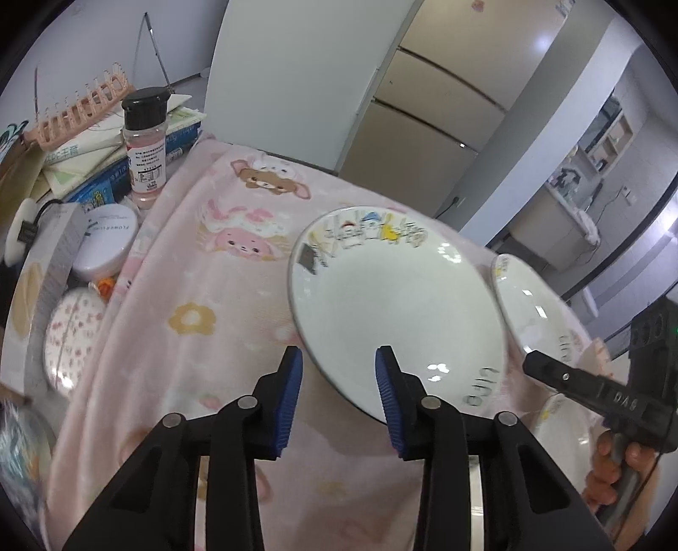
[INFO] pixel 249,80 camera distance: 1111 mm
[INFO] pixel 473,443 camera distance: 61 mm
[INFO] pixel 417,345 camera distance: 206 mm
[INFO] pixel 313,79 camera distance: 1125 mm
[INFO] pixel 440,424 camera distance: 64 mm
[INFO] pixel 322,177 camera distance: 298 mm
